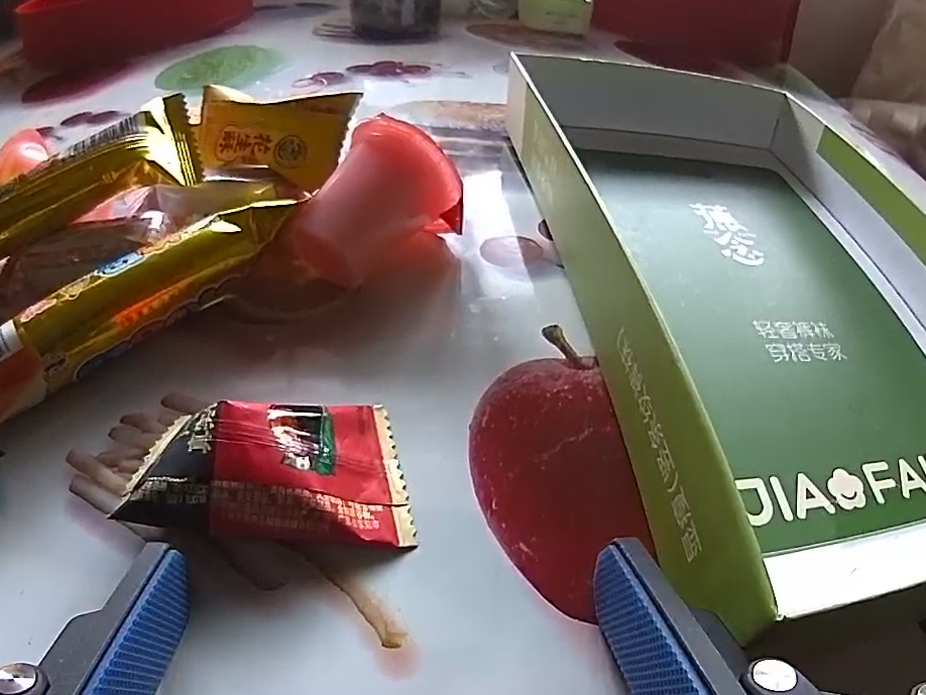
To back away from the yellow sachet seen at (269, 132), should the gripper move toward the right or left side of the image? right
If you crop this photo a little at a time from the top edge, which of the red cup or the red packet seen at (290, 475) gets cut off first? the red cup
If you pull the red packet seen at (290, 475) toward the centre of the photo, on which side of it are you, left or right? right
